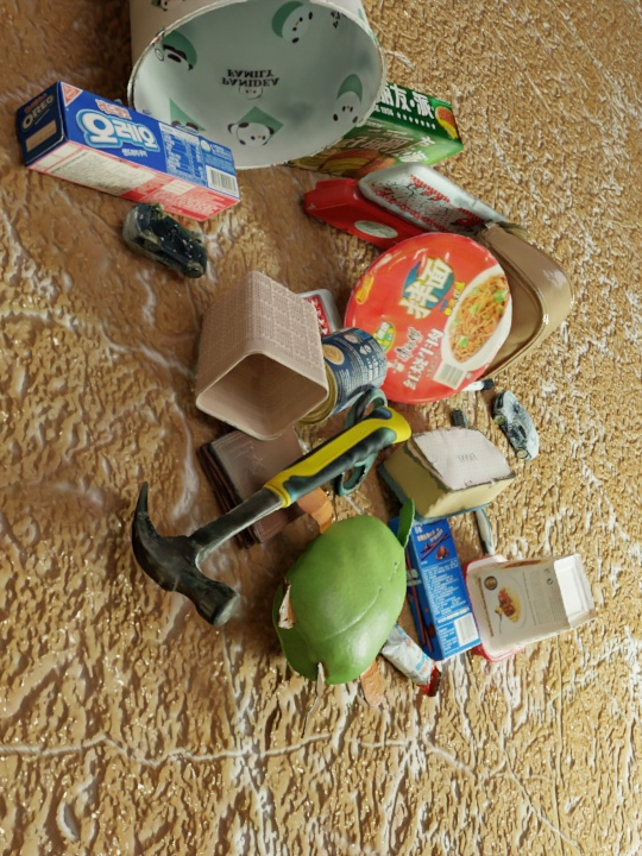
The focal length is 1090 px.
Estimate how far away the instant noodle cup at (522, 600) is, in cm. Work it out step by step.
Edges: (473, 613), (590, 586)
Real size parallel to the image plane ≈ 13.5 cm
Apparent size = √((590 − 473)² + (613 − 586)²) = 120 px
Depth = focal length × real size / apparent size = 1090 × 13.5 / 120 = 122.6 cm
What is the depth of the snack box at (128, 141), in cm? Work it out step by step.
Edges: (16, 114), (239, 189)
Real size parallel to the image plane ≈ 20.2 cm
Apparent size = √((239 − 16)² + (189 − 114)²) = 235 px
Depth = focal length × real size / apparent size = 1090 × 20.2 / 235 = 93.7 cm
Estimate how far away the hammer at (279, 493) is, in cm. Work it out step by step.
Edges: (400, 414), (200, 616)
Real size parallel to the image plane ≈ 24.0 cm
Apparent size = √((400 − 200)² + (616 − 414)²) = 284 px
Depth = focal length × real size / apparent size = 1090 × 24.0 / 284 = 92.1 cm
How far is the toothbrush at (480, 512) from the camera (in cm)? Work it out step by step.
Edges: (456, 408), (489, 554)
Real size parallel to the image plane ≈ 18.1 cm
Apparent size = √((489 − 456)² + (554 − 408)²) = 150 px
Depth = focal length × real size / apparent size = 1090 × 18.1 / 150 = 131.5 cm
